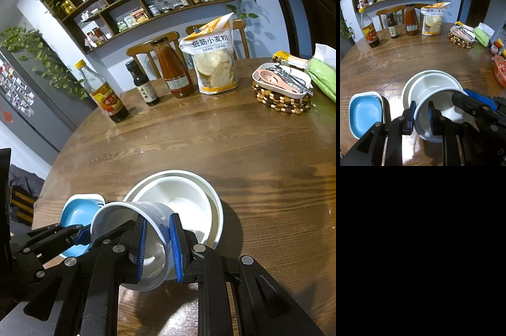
Operator: Find the distance between the spot at [190, 219] and the camera. I need it in millimeters. Tell me briefly.
Robot: The estimated depth of the spot at [190, 219] from the camera is 198 mm.
Operator: Check whether the distance from the camera to the spot at [114, 100] exceeds 710 mm. (yes/no)
Robot: no
Operator: Length of the straight line joining the spot at [71, 116] and the spot at [256, 134] (millimeters)? Tell me briefly.
Robot: The distance from the spot at [71, 116] to the spot at [256, 134] is 1417 mm.
Operator: Find the distance between the spot at [157, 44] and the spot at [173, 292]. I need it in millimeters. Tell me briefly.
Robot: The real-world distance between the spot at [157, 44] and the spot at [173, 292] is approximately 505 mm.
Operator: Distance of the spot at [173, 292] from the lens (millimeters)? Tell me briefly.
Robot: The spot at [173, 292] is at a depth of 170 mm.
